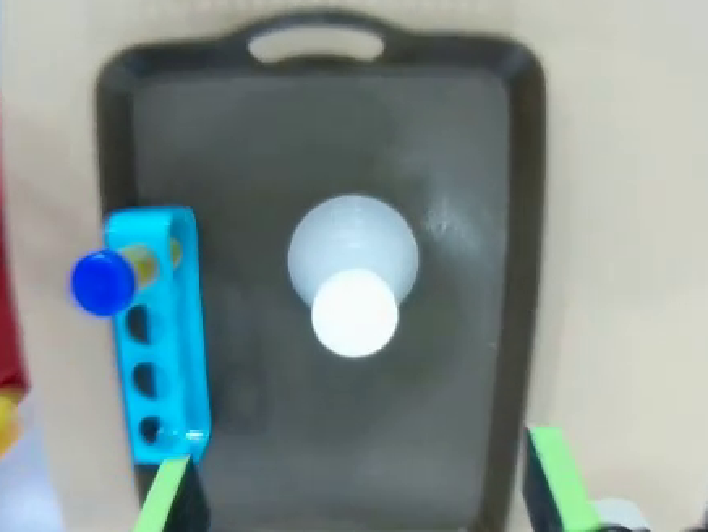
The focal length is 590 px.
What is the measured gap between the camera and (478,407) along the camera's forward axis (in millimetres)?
419

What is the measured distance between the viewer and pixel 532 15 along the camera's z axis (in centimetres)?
36.2

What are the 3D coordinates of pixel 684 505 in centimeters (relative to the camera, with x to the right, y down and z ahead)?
(30.7, 21.2, 44.9)

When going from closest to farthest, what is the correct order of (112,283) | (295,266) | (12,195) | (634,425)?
(112,283) < (295,266) < (12,195) < (634,425)

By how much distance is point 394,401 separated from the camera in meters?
0.417

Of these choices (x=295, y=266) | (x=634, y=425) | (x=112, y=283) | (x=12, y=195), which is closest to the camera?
(x=112, y=283)

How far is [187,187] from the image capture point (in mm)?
383

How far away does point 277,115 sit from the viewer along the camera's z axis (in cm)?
37.4

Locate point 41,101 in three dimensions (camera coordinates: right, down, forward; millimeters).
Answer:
(-223, -122, 371)

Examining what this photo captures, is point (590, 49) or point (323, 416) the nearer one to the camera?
point (590, 49)

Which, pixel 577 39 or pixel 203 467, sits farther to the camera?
pixel 203 467

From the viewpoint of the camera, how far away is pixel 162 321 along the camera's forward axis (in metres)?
0.348

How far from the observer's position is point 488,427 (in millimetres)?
422

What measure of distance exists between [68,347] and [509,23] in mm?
397

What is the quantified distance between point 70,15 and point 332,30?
188 mm

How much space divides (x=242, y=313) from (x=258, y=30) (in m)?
0.190

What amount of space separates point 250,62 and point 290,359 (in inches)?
8.08

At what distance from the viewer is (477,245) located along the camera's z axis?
1.289 feet

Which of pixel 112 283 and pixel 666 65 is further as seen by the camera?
pixel 666 65

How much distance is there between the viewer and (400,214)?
14.84 inches

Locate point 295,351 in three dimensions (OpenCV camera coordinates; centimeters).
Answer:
(-4.1, 6.0, 40.9)

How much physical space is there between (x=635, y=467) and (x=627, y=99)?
0.294 m

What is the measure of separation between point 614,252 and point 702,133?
0.115 meters
